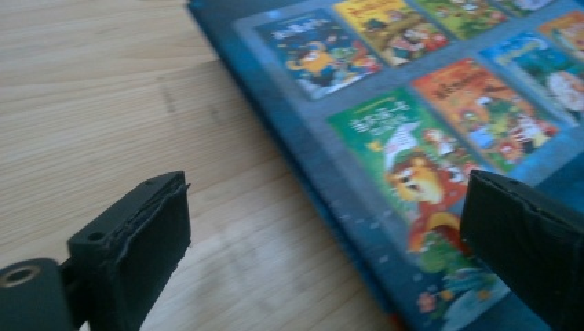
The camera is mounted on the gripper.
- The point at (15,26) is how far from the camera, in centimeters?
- Approximately 18.5 centimeters.
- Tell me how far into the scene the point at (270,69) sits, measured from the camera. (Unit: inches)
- Approximately 4.6 inches.
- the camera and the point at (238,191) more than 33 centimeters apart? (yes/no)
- No.
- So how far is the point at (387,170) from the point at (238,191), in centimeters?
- Approximately 7.5 centimeters.
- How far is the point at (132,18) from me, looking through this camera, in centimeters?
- Approximately 20.1 centimeters.
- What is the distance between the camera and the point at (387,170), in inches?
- Approximately 3.8 inches.
